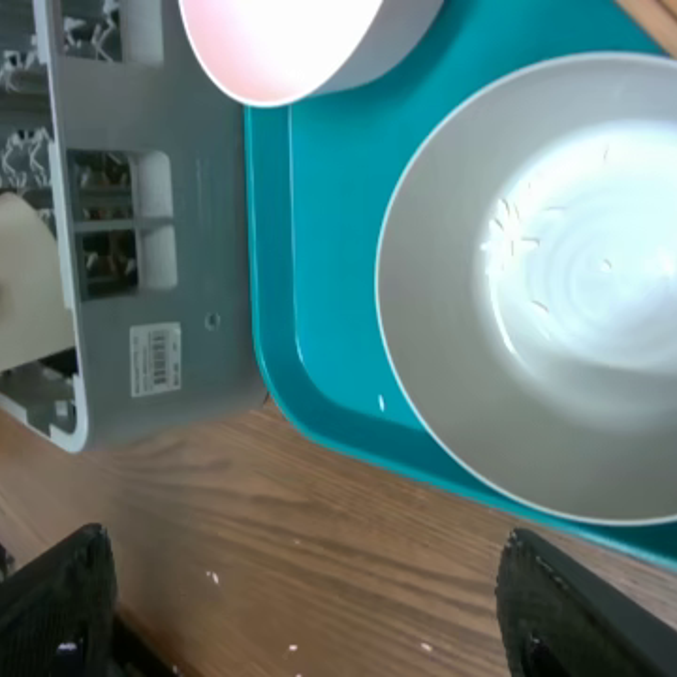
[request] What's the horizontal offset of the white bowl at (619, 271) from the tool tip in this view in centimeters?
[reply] From here, 9.8 centimetres right.
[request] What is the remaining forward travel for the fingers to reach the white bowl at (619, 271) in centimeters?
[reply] The white bowl at (619, 271): 11.0 centimetres.
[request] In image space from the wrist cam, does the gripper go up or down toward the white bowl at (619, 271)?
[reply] Up, in the image.
